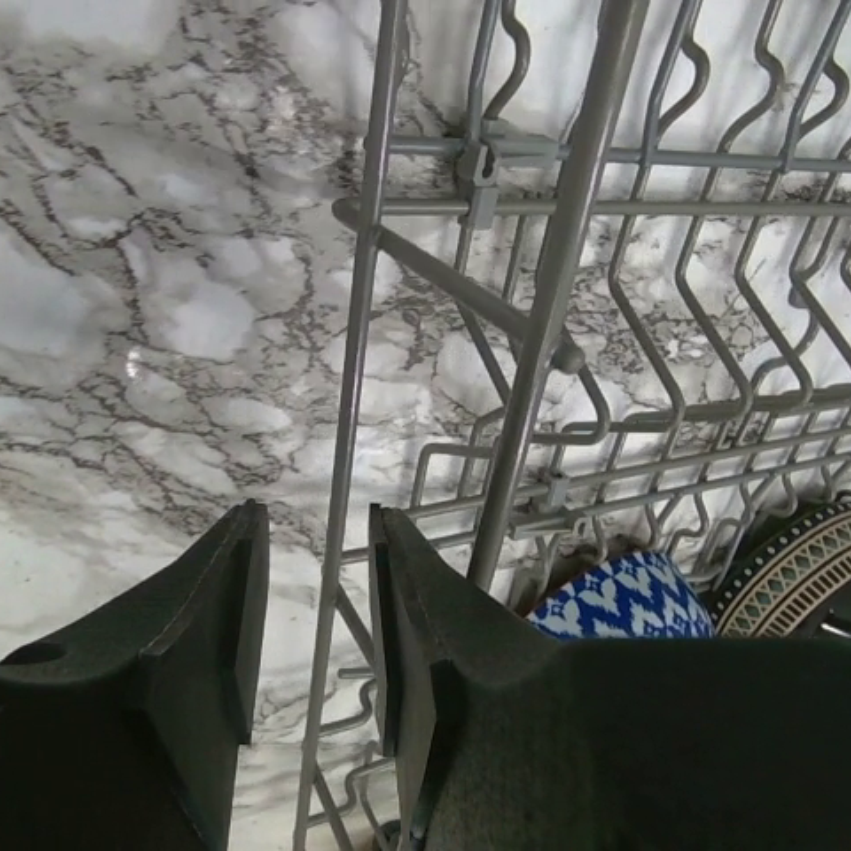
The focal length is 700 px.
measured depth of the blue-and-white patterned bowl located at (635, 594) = 27.9 cm
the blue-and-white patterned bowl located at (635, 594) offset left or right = right by 12.1 cm
